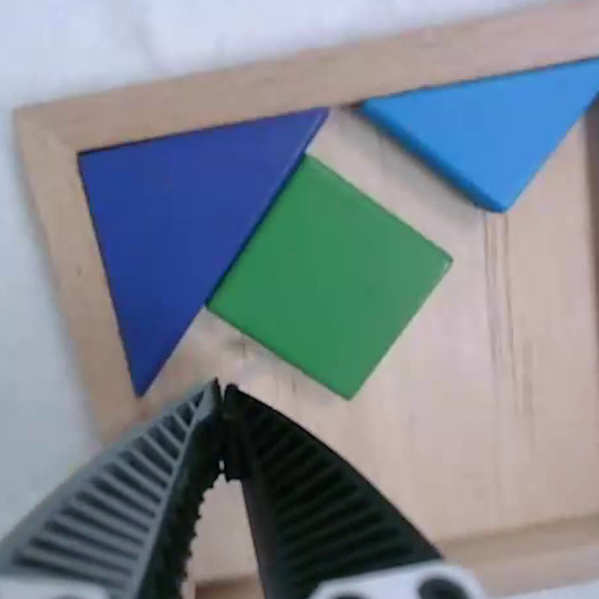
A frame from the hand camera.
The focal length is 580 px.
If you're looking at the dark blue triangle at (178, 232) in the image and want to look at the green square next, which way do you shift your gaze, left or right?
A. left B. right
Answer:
B
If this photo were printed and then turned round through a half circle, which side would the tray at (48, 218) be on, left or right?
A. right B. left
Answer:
A
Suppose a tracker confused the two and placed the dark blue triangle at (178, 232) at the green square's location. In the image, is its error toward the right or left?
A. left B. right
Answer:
B
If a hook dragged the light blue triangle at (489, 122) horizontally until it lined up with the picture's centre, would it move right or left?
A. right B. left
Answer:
B
